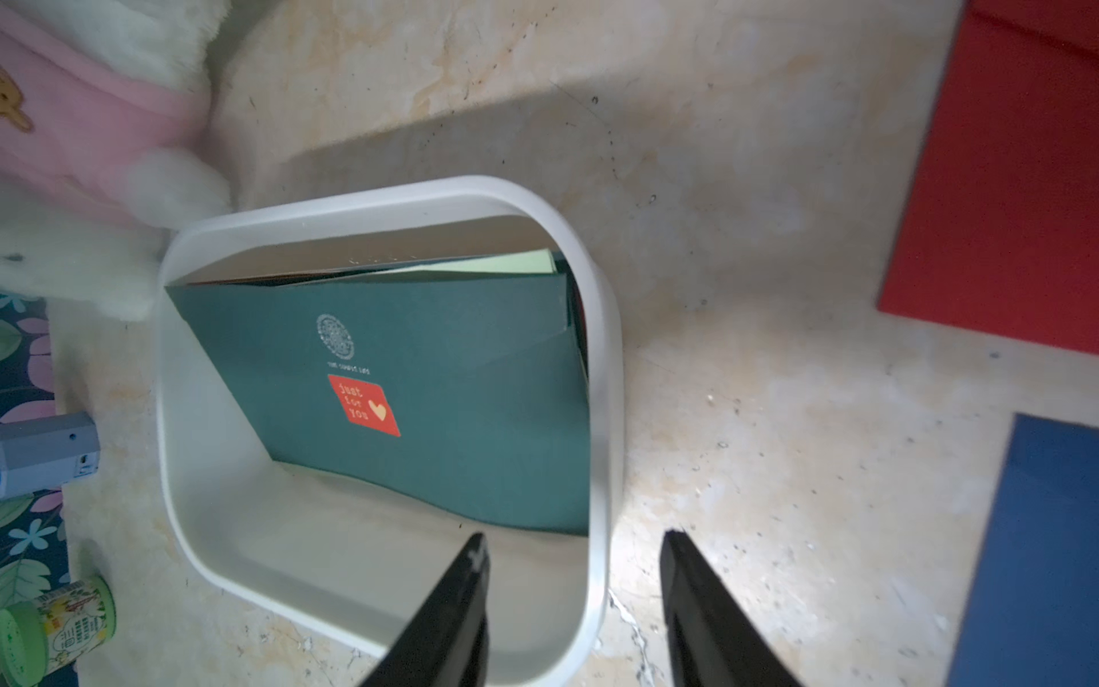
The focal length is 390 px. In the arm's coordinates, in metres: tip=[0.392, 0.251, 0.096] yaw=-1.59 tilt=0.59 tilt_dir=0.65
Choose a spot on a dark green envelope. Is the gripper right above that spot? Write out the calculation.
Dark green envelope: pixel (475, 453)
Going straight down, the gripper lands at: (592, 516)
Error right in the picture ≈ -0.058 m
Error up in the picture ≈ 0.004 m
Picture right, in the arm's axes = (cos(yaw), sin(yaw)) = (cos(-1.59), sin(-1.59)) = (-0.019, -1.000)
Picture up, in the arm's axes = (-sin(yaw), cos(yaw)) = (1.000, -0.019)
Move = error right × picture right + error up × picture up = -0.058 × (-0.019, -1.000) + 0.004 × (1.000, -0.019) = (0.005, 0.058) m
Target = tip + move = (0.392, 0.251) + (0.005, 0.058) = (0.397, 0.309) m
Distance to move = √(0.005² + 0.058²) = 0.058 m
Lined up (within 0.02 m)? 0.058 ≥ 0.02, so no
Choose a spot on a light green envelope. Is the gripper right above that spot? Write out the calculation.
Light green envelope: pixel (506, 261)
Going straight down, the gripper lands at: (592, 516)
Error right in the picture ≈ -0.026 m
Error up in the picture ≈ 0.072 m
Picture right, in the arm's axes = (cos(yaw), sin(yaw)) = (cos(-1.59), sin(-1.59)) = (-0.019, -1.000)
Picture up, in the arm's axes = (-sin(yaw), cos(yaw)) = (1.000, -0.019)
Move = error right × picture right + error up × picture up = -0.026 × (-0.019, -1.000) + 0.072 × (1.000, -0.019) = (0.072, 0.025) m
Target = tip + move = (0.392, 0.251) + (0.072, 0.025) = (0.464, 0.276) m
Distance to move = √(0.072² + 0.025²) = 0.076 m
Lined up (within 0.02 m)? 0.076 ≥ 0.02, so no
